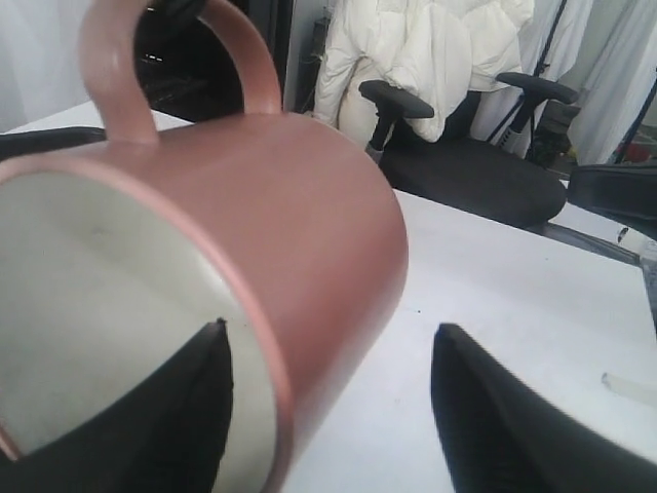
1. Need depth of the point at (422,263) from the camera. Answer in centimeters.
51.7
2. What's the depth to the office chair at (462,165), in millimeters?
1459
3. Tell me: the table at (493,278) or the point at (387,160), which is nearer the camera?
table at (493,278)
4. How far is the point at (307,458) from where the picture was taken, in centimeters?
32.3
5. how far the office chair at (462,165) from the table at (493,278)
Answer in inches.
39.2
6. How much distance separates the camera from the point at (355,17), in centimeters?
125.3
